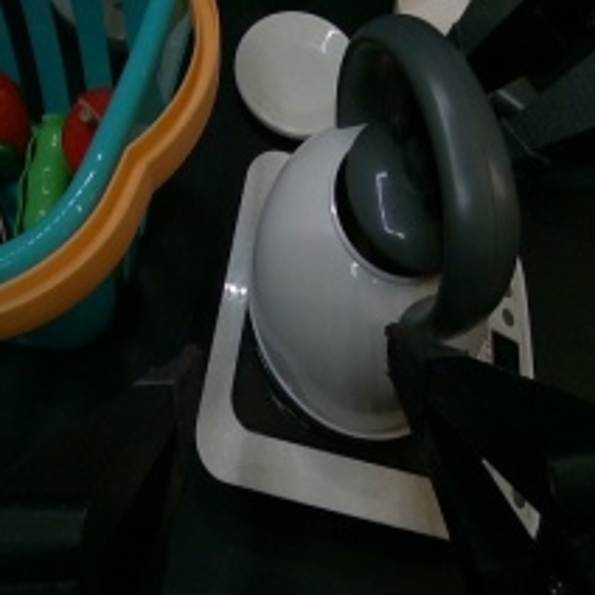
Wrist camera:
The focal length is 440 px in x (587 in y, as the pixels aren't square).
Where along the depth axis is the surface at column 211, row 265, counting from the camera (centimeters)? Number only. 28.3
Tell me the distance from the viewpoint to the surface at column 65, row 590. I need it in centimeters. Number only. 6.8
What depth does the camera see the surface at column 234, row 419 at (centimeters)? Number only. 21.5
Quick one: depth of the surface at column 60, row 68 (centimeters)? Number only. 28.2
